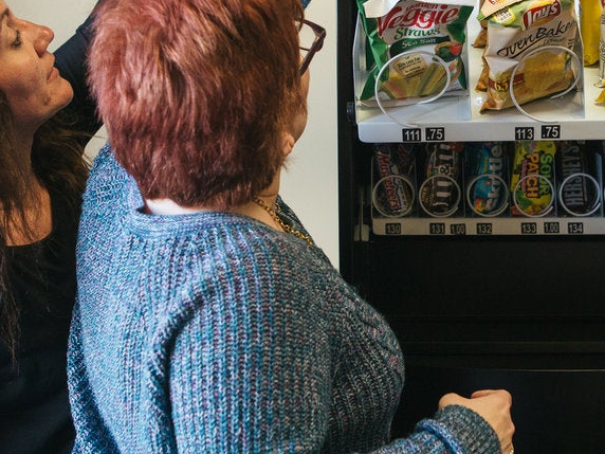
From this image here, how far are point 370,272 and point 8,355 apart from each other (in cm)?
71

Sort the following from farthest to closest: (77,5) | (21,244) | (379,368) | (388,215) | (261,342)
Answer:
1. (77,5)
2. (388,215)
3. (21,244)
4. (379,368)
5. (261,342)

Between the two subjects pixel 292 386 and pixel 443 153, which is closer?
pixel 292 386

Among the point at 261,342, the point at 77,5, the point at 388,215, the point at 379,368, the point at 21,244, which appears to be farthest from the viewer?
the point at 77,5

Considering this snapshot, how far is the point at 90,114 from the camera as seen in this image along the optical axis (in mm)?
1608

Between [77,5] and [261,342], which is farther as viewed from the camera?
[77,5]

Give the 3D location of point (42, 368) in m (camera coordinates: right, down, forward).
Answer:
(-0.34, 0.18, 1.33)

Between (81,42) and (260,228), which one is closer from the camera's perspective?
(260,228)

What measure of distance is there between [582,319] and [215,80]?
1076mm

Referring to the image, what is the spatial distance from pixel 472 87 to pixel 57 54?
2.18 feet

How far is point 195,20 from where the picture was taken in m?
0.90

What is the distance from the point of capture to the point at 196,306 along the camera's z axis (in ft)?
2.96

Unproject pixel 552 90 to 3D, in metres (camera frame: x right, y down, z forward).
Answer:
(0.40, -0.22, 1.51)

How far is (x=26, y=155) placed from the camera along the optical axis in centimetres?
142

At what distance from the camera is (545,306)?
1.77m

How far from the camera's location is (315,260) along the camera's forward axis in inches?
41.1

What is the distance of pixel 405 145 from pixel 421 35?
1.07 feet

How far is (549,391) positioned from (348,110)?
1.81 feet

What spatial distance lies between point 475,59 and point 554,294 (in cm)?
46

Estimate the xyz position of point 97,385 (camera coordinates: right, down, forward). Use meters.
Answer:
(-0.21, 0.17, 1.05)

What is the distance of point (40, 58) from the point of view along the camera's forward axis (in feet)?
4.48

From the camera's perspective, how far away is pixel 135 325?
3.11ft

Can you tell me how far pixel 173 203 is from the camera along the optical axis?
99 centimetres
